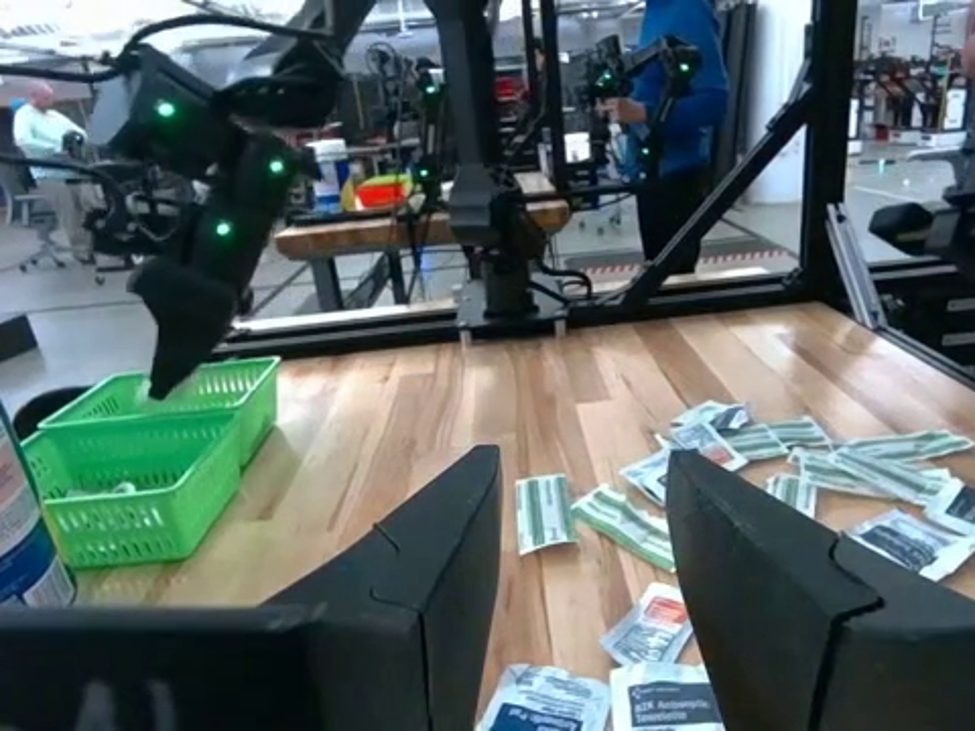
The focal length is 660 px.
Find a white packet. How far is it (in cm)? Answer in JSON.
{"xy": [646, 638], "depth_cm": 31.8}
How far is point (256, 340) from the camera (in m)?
0.809
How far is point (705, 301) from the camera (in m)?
0.776
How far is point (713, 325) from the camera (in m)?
0.731
